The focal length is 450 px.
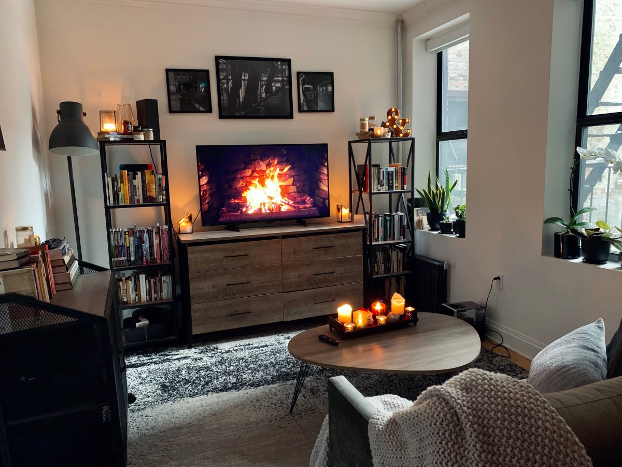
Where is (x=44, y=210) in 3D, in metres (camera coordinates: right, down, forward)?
(-1.77, -0.15, 2.98)

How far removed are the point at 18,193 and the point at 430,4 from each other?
3338 millimetres

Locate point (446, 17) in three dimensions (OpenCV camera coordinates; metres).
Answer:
(1.09, -1.74, 3.60)

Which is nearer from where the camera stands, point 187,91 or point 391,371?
point 391,371

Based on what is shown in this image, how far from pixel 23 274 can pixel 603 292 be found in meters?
2.79

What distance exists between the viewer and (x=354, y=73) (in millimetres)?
4047

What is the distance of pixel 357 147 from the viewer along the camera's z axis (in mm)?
4137

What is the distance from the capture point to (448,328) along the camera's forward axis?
8.20 ft

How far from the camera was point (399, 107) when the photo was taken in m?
4.20

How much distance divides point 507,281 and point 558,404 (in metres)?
2.35

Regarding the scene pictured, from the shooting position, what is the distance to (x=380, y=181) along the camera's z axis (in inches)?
151

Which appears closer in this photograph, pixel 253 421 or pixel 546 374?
pixel 546 374

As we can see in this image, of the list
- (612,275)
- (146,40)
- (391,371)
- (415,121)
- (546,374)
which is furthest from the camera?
(415,121)

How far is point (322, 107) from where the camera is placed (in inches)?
156

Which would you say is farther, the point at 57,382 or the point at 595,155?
the point at 595,155

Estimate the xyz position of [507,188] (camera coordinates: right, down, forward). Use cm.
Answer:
(135, -31, 307)

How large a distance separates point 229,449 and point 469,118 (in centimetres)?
277

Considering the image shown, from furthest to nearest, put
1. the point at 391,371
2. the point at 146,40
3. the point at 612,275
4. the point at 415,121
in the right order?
the point at 415,121
the point at 146,40
the point at 612,275
the point at 391,371

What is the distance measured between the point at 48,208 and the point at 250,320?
1.66 m

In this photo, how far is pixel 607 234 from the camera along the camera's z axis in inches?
101

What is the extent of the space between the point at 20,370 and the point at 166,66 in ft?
8.76

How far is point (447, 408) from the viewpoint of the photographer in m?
0.94

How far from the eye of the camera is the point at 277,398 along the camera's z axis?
2551 millimetres
